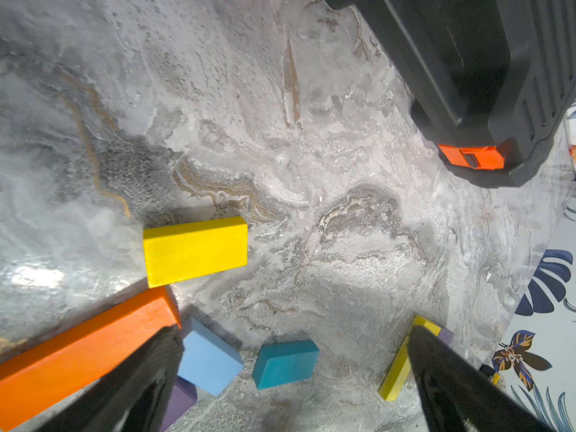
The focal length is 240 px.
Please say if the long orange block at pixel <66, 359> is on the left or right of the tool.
Left.
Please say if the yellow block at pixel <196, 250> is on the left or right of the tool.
Left.
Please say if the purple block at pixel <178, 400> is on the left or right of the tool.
Left.
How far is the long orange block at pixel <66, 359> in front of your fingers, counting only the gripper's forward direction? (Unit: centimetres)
The long orange block at pixel <66, 359>: 1.8 centimetres.
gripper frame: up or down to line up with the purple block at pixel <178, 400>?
Move the gripper down.
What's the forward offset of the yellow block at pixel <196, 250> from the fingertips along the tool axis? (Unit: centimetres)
About 5.8 centimetres, forward only.
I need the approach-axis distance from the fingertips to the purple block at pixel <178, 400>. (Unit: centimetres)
3.0 centimetres from the fingertips.
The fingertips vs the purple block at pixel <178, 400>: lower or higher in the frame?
The fingertips are higher in the frame.
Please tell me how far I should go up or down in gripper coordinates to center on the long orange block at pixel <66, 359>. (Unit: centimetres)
Move 3.9 centimetres down.
